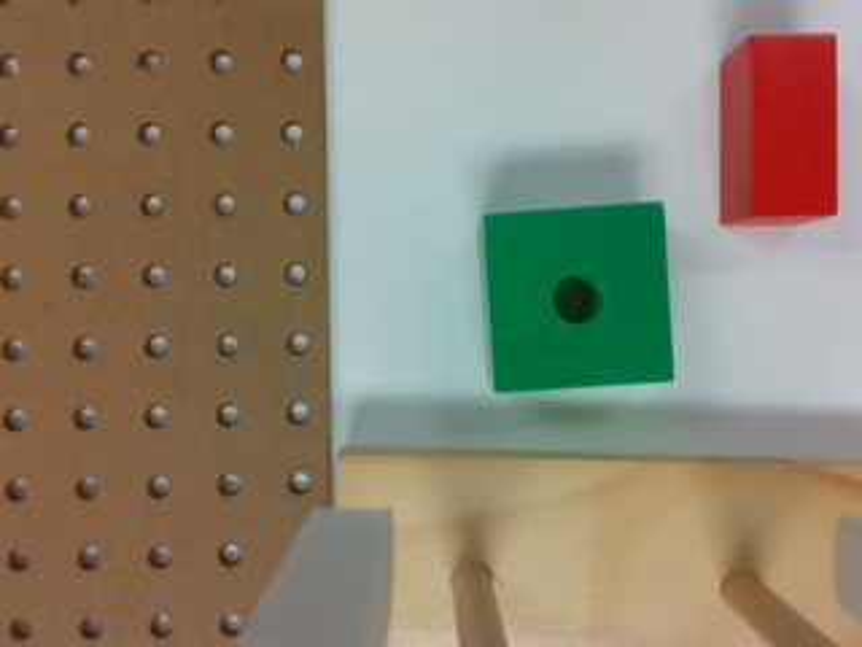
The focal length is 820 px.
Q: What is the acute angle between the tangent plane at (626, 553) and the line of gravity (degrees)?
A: 88
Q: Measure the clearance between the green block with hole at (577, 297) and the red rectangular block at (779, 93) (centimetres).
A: 2.8
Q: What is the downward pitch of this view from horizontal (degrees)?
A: 89
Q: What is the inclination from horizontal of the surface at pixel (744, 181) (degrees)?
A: 85
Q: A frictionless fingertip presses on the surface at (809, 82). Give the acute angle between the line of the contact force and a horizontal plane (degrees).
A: 89
